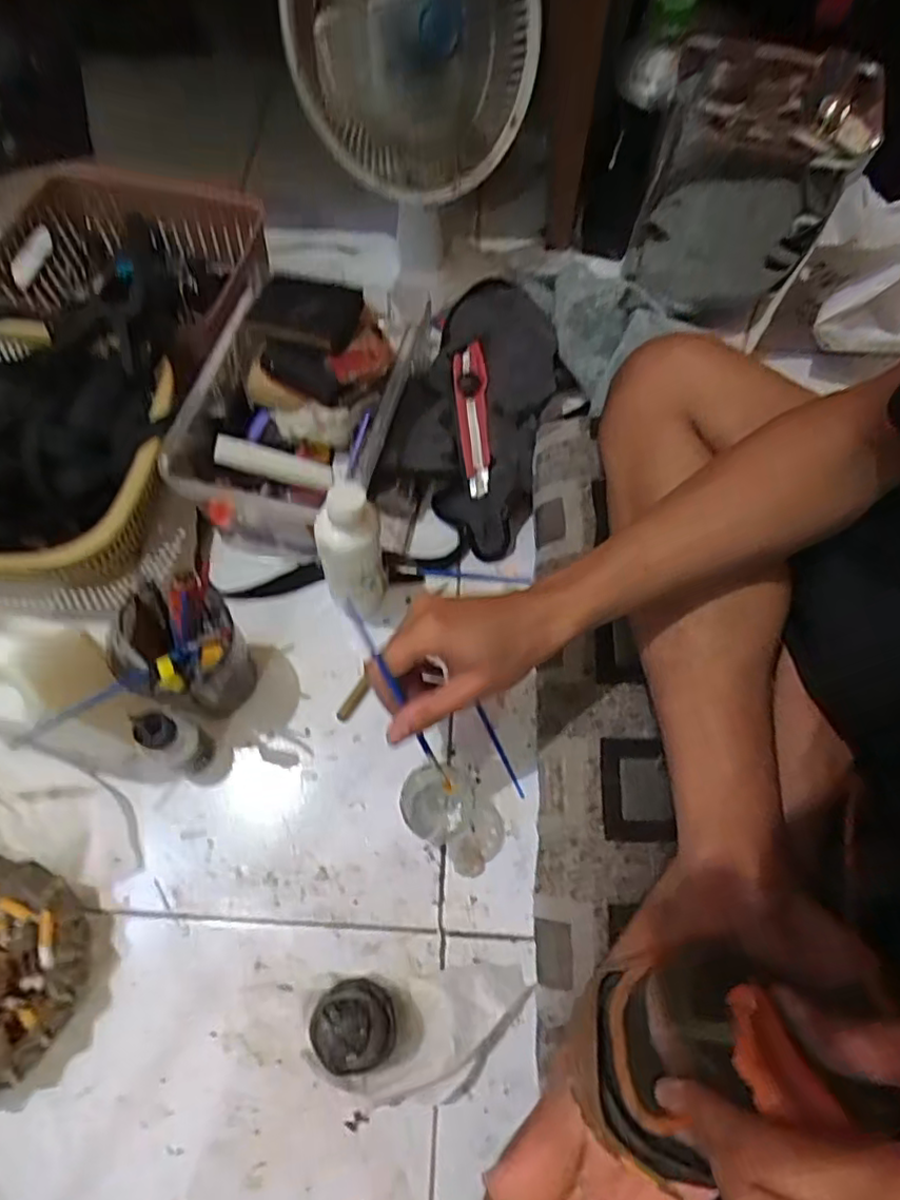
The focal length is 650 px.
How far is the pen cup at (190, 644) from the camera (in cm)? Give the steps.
Edge pixels: (106, 655), (252, 656)
True size parallel to the image plane ≈ 11.2 cm
Apparent size = √((252 - 106)² + (656 - 655)²) = 146 px
Distance from the camera = focal length × true size / apparent size = 650 × 11.2 / 146 = 49.9 cm
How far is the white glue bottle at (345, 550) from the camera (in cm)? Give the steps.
Edge pixels: (346, 480), (364, 620)
True size parallel to the image plane ≈ 11.1 cm
Apparent size = √((364 - 346)² + (620 - 480)²) = 141 px
Distance from the camera = focal length × true size / apparent size = 650 × 11.1 / 141 = 51.2 cm
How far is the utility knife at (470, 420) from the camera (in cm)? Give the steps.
Edge pixels: (467, 345), (478, 500)
True size parallel to the image plane ≈ 15.1 cm
Apparent size = √((478 - 467)² + (500 - 345)²) = 155 px
Distance from the camera = focal length × true size / apparent size = 650 × 15.1 / 155 = 63.3 cm
